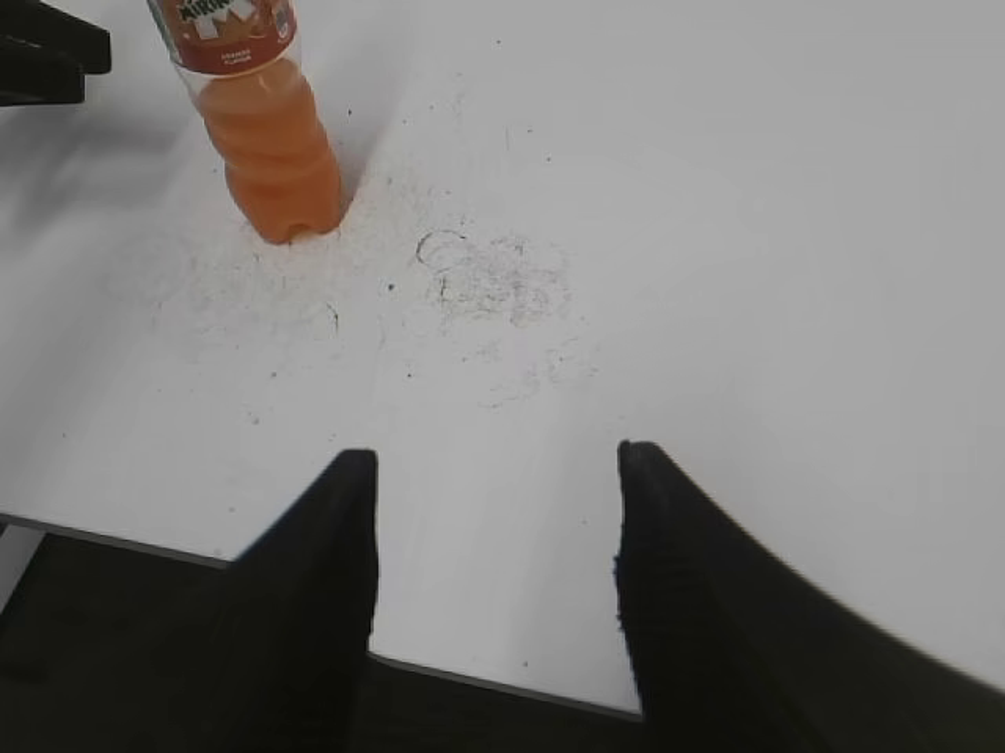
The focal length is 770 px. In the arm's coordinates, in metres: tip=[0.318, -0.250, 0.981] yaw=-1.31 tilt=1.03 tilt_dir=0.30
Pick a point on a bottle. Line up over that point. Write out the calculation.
Bottle: at (236, 47)
Where the gripper would land: (526, 726)
Offset right in the picture ≈ -0.107 m
Offset up in the picture ≈ 0.232 m
Picture right, in the arm's axes = (cos(yaw), sin(yaw)) = (cos(-1.31), sin(-1.31)) = (0.258, -0.966)
Picture up, in the arm's axes = (-sin(yaw), cos(yaw)) = (0.966, 0.258)
Move = offset right · picture right + offset up · picture up = -0.107 · (0.258, -0.966) + 0.232 · (0.966, 0.258) = (0.197, 0.163) m
Target = tip + move = (0.318, -0.250) + (0.197, 0.163) = (0.515, -0.087) m
Length of the move = √(0.197² + 0.163²) = 0.256 m
Already lined up (within 0.02 m)? 0.256 ≥ 0.02, so no
